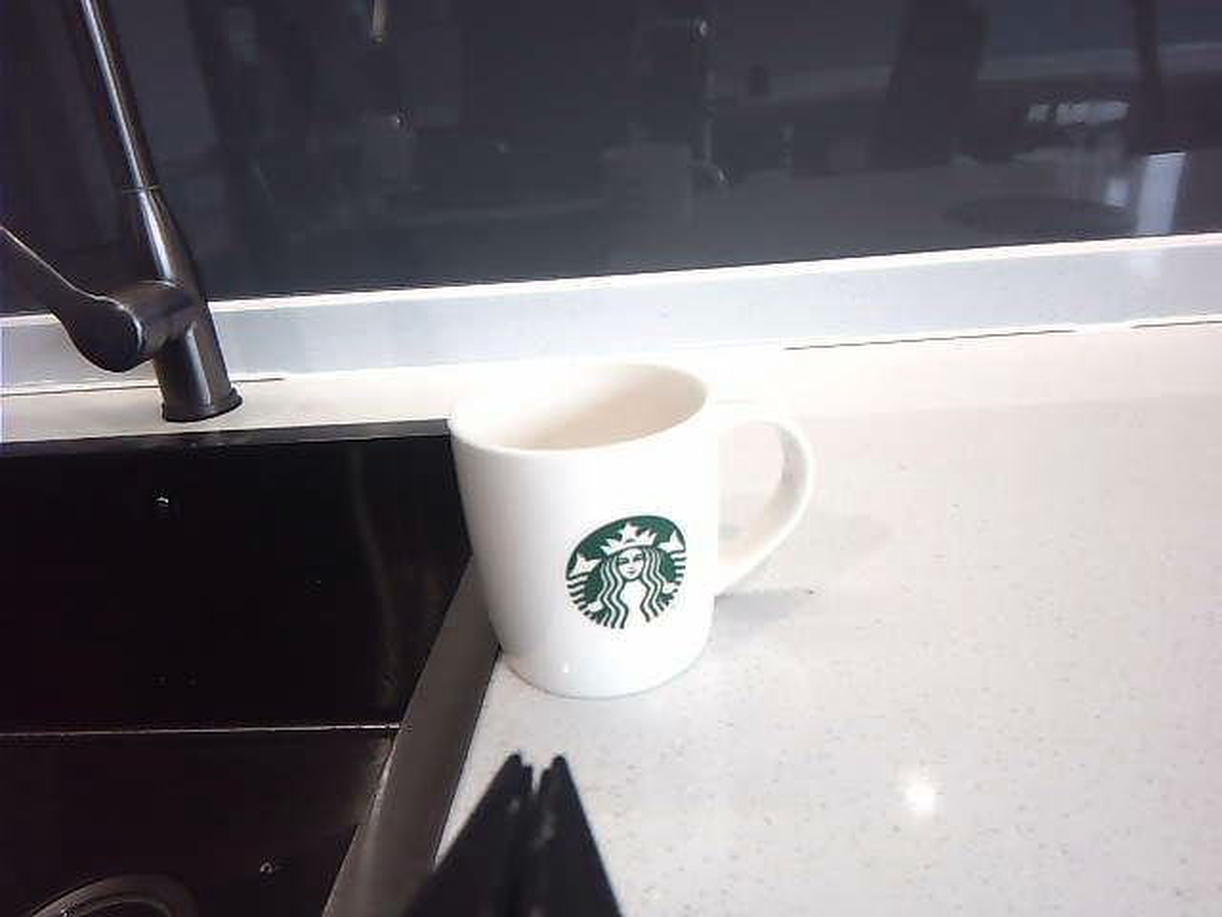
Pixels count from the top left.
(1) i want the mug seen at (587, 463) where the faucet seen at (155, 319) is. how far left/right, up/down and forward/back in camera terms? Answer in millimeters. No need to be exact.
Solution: 259 millimeters left, 80 millimeters up, 261 millimeters forward
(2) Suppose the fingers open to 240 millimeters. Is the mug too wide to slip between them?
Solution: nope
